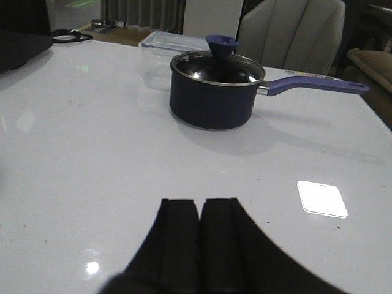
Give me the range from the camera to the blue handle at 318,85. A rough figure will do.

52 cm

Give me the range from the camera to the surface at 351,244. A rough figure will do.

35 cm

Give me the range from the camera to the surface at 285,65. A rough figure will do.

157 cm

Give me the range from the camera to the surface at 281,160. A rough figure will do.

49 cm

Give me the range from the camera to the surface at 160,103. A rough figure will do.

60 cm

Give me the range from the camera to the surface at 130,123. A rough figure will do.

52 cm

